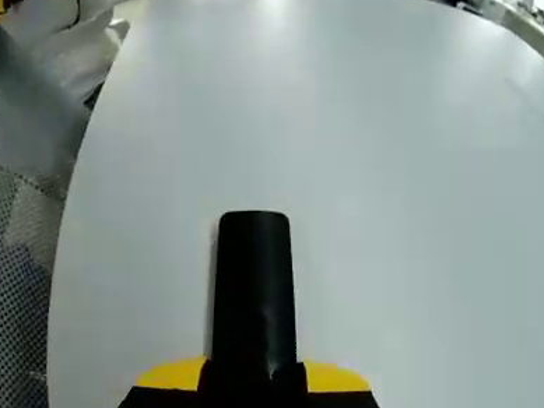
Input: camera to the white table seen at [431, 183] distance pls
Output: 18.7 cm.
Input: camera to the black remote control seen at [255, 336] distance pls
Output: 11.0 cm.
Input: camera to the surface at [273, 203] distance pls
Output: 17.2 cm.
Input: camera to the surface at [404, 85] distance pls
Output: 26.3 cm.
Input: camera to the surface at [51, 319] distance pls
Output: 12.1 cm.
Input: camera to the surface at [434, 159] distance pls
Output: 20.1 cm.
